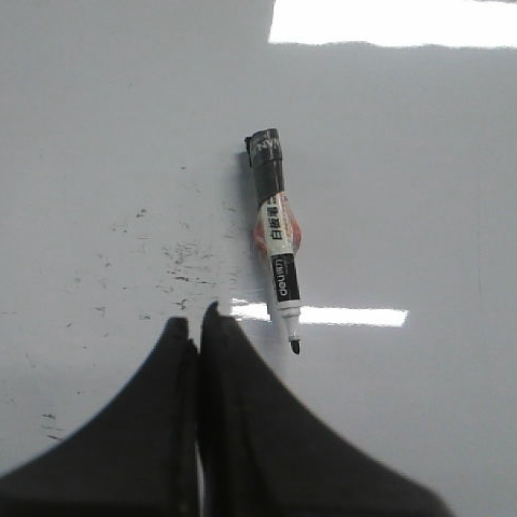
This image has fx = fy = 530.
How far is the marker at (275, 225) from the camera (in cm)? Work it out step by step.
Real span: about 12.0 cm
Opposite edges: (254, 134), (298, 325)
Apparent span = sqrt((298 - 254)^2 + (325 - 134)^2) = 196 px
Distance = focal length * real span / apparent span = 530 * 12.0 / 196 = 32.4 cm
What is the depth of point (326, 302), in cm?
33.6
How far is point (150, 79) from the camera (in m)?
0.36
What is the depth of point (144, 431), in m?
0.07
